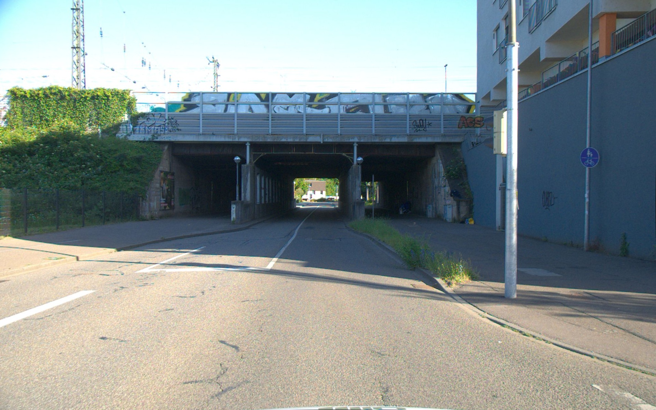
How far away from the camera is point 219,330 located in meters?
6.74

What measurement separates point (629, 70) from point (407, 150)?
26527 millimetres

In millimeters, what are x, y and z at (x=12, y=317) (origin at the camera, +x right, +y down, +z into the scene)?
(-4451, 1537, 7657)

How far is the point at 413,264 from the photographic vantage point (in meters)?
13.8

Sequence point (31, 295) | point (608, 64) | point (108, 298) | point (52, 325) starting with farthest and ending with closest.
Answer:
point (608, 64) → point (31, 295) → point (108, 298) → point (52, 325)

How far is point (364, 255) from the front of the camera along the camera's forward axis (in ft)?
54.7

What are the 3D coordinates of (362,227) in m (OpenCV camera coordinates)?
(1.51, 1.25, 28.32)

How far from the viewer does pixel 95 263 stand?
14.9m

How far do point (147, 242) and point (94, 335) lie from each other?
1640cm

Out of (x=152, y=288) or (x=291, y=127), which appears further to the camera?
(x=291, y=127)

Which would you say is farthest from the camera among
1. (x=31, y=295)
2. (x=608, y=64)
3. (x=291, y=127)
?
(x=291, y=127)

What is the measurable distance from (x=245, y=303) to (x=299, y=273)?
3.54 meters

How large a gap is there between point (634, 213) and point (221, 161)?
38988 mm

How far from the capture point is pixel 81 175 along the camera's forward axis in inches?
1365

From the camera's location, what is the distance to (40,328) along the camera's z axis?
699cm

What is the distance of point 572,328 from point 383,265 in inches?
279

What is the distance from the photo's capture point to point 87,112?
39.9 m

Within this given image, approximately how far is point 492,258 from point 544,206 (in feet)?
25.7

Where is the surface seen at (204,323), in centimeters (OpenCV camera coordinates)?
(-167, 150, 712)

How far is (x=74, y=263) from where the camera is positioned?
15508 millimetres

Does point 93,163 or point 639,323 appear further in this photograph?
point 93,163

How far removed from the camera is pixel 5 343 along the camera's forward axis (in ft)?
20.4

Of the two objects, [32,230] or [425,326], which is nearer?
[425,326]
